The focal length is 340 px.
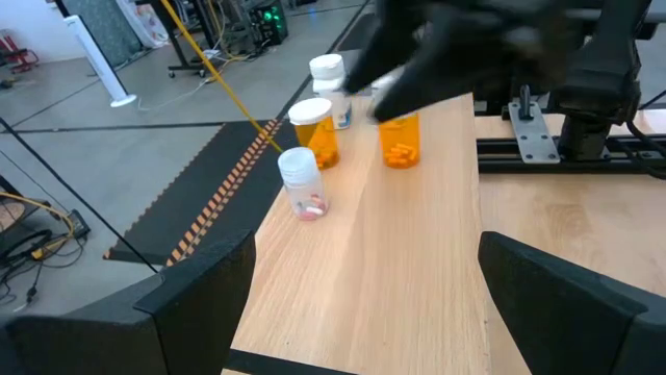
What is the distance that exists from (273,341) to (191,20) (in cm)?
492.9

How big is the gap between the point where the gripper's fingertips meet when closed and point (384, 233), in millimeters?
176

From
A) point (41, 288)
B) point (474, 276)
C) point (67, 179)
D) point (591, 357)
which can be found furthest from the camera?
point (67, 179)

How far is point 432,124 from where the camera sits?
398 millimetres

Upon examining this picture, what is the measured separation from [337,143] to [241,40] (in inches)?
169.91

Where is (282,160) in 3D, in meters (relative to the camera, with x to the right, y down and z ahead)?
(-0.047, -0.026, 0.295)

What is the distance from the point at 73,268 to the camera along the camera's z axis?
1815 mm

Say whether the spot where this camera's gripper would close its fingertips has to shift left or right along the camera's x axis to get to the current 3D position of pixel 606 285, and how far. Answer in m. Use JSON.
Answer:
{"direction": "right", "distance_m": 0.044}

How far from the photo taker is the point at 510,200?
0.480 meters

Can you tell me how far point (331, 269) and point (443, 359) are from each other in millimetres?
102

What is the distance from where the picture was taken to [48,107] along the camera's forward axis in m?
3.941

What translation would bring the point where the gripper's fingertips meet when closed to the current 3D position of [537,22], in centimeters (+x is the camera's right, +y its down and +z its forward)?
(7.8, -9.3, 3.6)

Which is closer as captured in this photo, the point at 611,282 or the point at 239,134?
the point at 611,282

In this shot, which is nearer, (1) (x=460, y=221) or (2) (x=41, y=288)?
(1) (x=460, y=221)

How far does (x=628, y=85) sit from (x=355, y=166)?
35.6cm

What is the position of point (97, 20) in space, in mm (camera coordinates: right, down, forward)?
(-2901, -2072, 4050)

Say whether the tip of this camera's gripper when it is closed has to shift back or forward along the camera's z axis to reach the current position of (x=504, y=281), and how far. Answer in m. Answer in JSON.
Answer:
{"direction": "back", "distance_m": 0.018}

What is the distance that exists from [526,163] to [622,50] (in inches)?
6.84

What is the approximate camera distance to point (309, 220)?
1.025ft

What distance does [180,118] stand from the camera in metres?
3.072

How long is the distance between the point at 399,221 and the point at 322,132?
12.3 cm

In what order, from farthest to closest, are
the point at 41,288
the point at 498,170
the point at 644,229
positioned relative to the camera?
the point at 41,288 > the point at 498,170 > the point at 644,229

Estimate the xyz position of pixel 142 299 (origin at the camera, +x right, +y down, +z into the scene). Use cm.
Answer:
(-3.7, 2.1, 6.4)

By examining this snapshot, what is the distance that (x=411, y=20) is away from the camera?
0.246 m

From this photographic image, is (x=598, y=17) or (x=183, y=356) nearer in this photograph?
(x=183, y=356)

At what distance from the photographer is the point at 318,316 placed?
0.235 meters

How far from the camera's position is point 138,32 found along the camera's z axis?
4.665 meters
